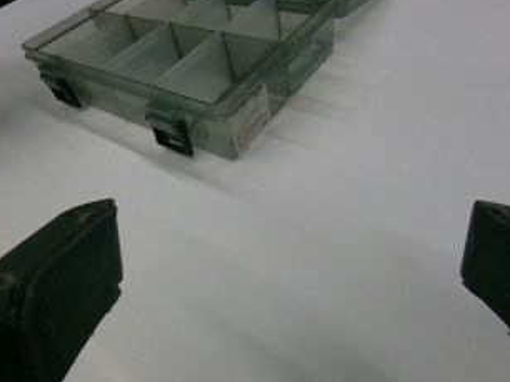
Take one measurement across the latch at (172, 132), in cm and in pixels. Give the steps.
Real span ≈ 3.4 cm
Opposite edges: (157, 100), (182, 154)
Span in pixels = √((182 − 157)² + (154 − 100)²) = 60 px
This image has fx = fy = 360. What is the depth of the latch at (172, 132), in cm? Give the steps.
Distance from the camera = focal length × real span ÷ span in pixels = 360 × 3.4 ÷ 60 = 20.4 cm
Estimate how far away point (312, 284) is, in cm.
15.5
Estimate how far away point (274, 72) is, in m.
0.205
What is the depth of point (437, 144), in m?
0.193
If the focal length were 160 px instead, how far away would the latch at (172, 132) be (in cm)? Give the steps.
Distance from the camera = focal length × real span ÷ span in pixels = 160 × 3.4 ÷ 60 = 9.1 cm
